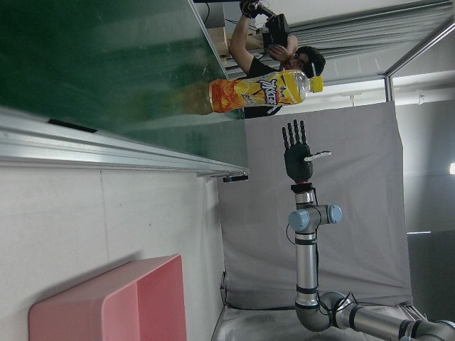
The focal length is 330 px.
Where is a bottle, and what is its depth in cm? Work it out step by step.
Position in the image: (283, 88)
Edge pixels: (264, 75), (268, 105)
Size in the image = √((268 − 264)² + (105 − 75)²) = 30 px
Real size ≈ 5.6 cm
Distance from the camera = focal length × real size / size in the image = 330 × 5.6 / 30 = 61.6 cm
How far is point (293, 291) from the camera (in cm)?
167.8
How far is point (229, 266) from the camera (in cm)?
175.1
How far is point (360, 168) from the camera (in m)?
1.651
